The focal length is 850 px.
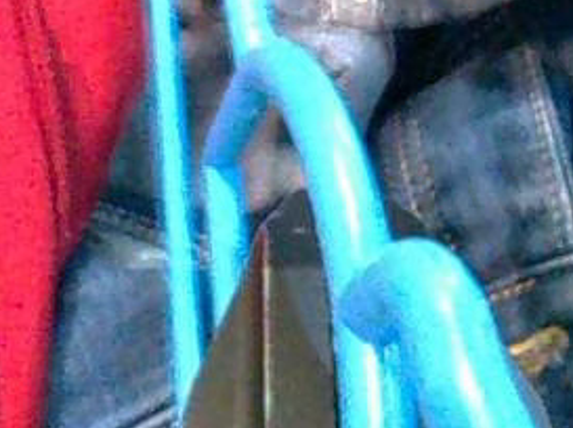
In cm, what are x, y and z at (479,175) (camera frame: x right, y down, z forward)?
(4.7, -1.0, 20.9)

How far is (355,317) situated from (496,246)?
0.147 meters

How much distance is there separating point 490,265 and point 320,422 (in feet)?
0.489

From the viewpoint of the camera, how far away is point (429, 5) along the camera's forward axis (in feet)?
0.615

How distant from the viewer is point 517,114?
204 mm

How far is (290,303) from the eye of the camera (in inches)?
3.13

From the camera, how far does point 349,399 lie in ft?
0.231

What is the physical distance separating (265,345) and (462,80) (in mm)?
148

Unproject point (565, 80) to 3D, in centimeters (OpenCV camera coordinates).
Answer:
(7.0, -3.3, 21.0)

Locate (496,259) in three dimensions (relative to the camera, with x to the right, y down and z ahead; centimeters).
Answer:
(5.1, 1.1, 21.1)

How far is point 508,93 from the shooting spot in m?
0.205

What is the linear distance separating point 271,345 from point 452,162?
14.4 centimetres

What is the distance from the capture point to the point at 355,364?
7.1 cm

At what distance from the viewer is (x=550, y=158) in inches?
7.98

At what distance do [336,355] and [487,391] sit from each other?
0.053ft

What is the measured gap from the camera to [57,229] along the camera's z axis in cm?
18.1

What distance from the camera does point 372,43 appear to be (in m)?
0.190
